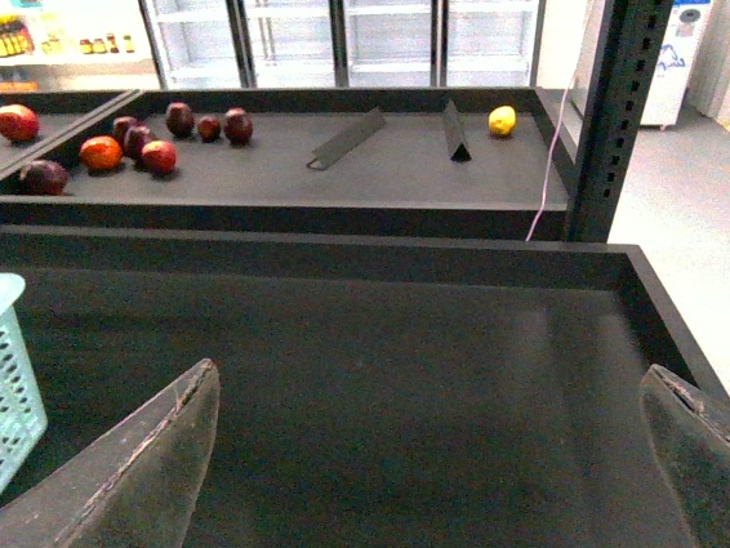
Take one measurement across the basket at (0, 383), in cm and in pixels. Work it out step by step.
Physical size ≈ 21.0 cm
Edge pixels: (10, 274), (10, 479)
Size in the image = 479 − 274 = 205 px
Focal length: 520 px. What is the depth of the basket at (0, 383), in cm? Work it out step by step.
Distance from the camera = focal length × physical size ÷ size in the image = 520 × 21.0 ÷ 205 = 53.3 cm
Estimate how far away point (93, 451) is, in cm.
7.1
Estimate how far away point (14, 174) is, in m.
1.066
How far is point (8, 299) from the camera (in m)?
0.472
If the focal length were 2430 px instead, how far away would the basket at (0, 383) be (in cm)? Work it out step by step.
Distance from the camera = focal length × physical size ÷ size in the image = 2430 × 21.0 ÷ 205 = 248.9 cm
